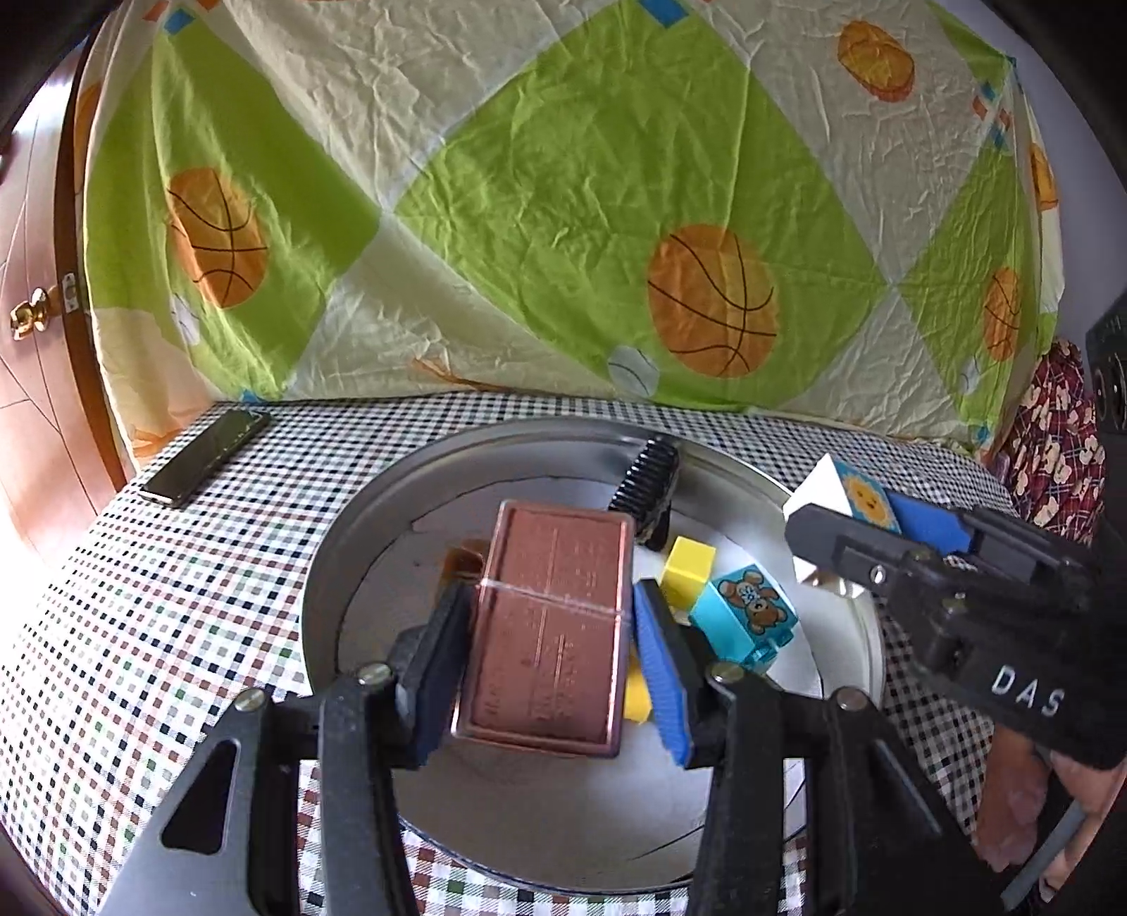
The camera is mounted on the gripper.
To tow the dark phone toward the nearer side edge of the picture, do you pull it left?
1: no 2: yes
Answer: 2
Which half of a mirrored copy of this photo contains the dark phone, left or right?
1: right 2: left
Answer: 1
